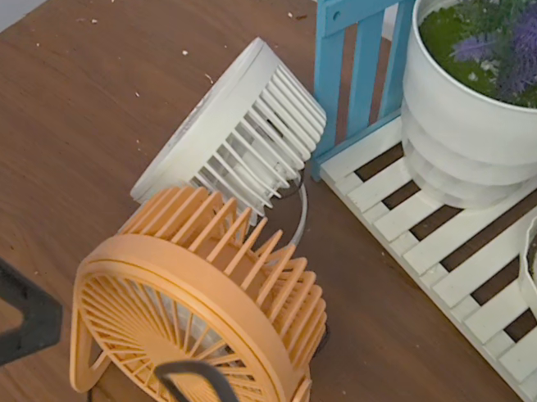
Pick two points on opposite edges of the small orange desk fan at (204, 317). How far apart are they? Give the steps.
Actual size: about 11.8 cm
Edge pixels: (85, 260), (308, 368)
Size in the image = sqrt((308 - 85)^2 + (368 - 260)^2) = 248 px
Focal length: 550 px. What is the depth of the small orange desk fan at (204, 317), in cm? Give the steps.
Distance = focal length * actual size / size in the image = 550 * 11.8 / 248 = 26.2 cm
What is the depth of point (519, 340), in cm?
37.0
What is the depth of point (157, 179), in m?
0.320
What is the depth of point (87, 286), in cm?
27.8
